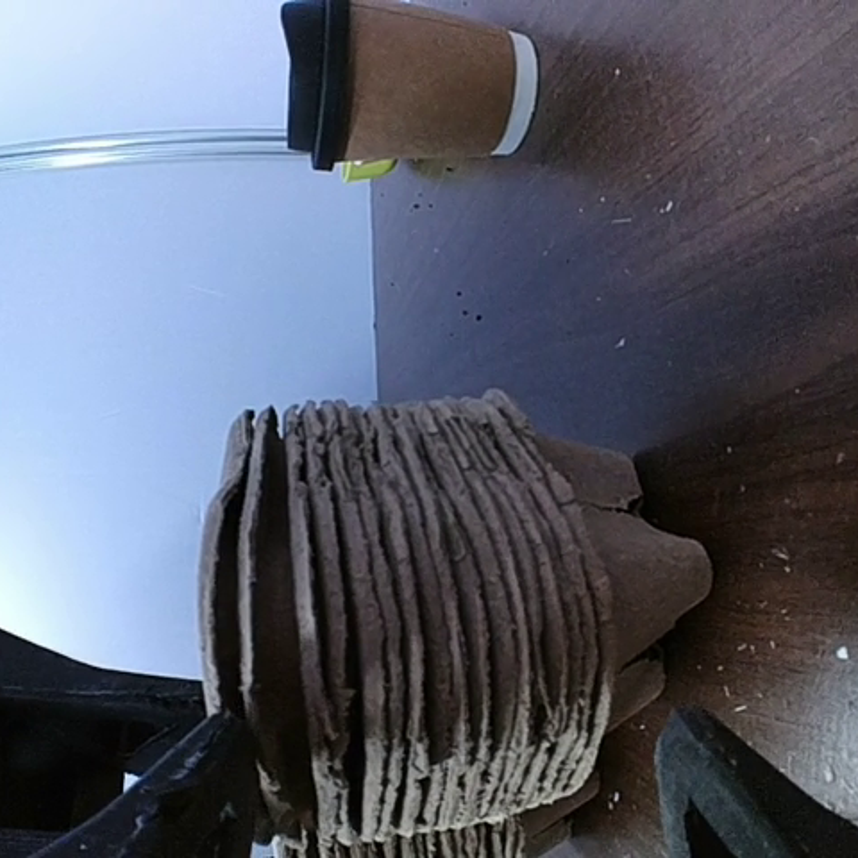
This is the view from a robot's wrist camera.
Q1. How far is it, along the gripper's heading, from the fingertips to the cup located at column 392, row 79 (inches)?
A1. Roughly 7.3 in.

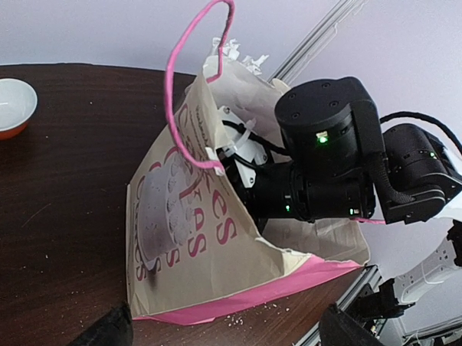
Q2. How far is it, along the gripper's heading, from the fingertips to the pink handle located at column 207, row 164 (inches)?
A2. Roughly 3.6 in.

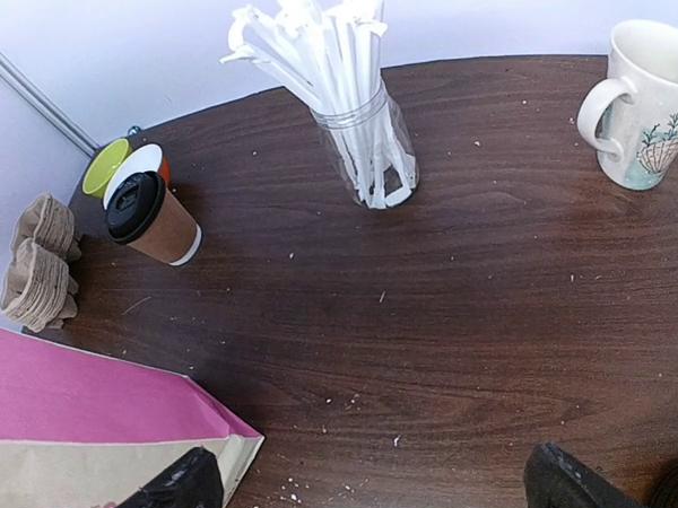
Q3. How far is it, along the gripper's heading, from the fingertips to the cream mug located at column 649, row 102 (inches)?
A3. Roughly 7.0 in.

